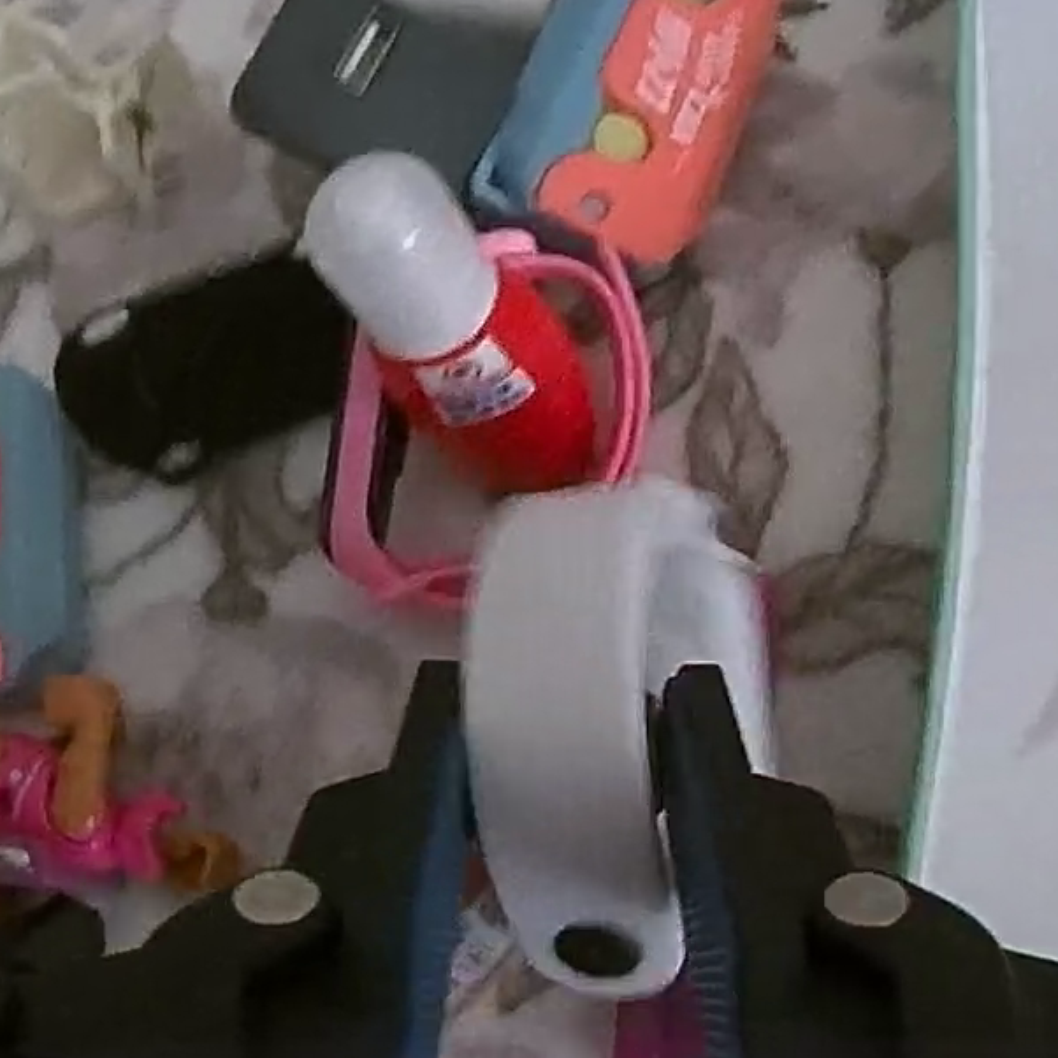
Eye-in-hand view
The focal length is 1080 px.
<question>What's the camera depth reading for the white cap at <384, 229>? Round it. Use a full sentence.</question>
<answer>The distance from the camera to the white cap at <384, 229> comes out to 0.13 m.</answer>
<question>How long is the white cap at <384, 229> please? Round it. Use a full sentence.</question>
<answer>From one end to the other, the white cap at <384, 229> is roughly 0.03 m.</answer>
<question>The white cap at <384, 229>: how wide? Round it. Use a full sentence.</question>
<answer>The estimated width of the white cap at <384, 229> is 0.02 m.</answer>
